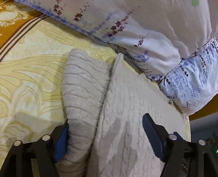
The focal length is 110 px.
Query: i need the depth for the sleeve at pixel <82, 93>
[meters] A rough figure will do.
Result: Approx. 0.12 m
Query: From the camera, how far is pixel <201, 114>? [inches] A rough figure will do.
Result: Approx. 50 in
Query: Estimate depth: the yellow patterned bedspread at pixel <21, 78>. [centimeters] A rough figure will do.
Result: Approx. 9 cm
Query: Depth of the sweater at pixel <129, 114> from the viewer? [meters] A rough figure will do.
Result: Approx. 0.15 m
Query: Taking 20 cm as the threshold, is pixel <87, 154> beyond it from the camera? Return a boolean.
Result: False
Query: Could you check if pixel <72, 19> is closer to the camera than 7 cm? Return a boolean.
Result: False
